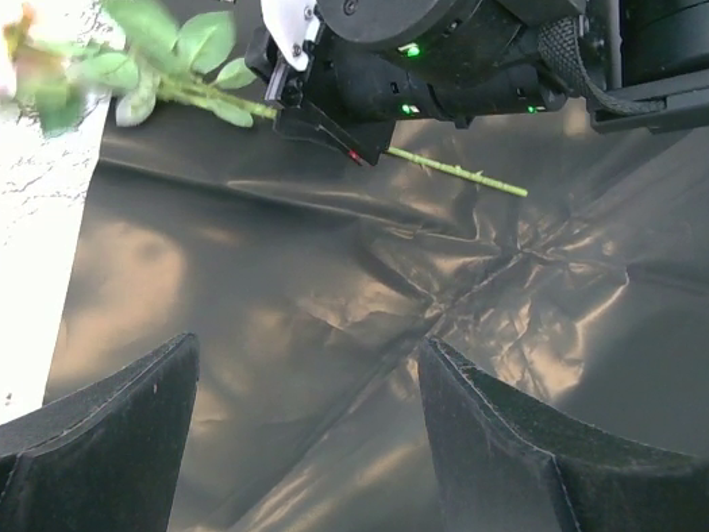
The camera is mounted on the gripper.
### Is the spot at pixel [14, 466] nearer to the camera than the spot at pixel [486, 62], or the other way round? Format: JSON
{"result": "spot at pixel [14, 466]"}

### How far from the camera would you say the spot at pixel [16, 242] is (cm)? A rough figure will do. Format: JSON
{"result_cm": 35}

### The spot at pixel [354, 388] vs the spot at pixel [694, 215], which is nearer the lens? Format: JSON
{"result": "spot at pixel [354, 388]"}

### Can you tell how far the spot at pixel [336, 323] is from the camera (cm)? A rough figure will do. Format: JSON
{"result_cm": 39}

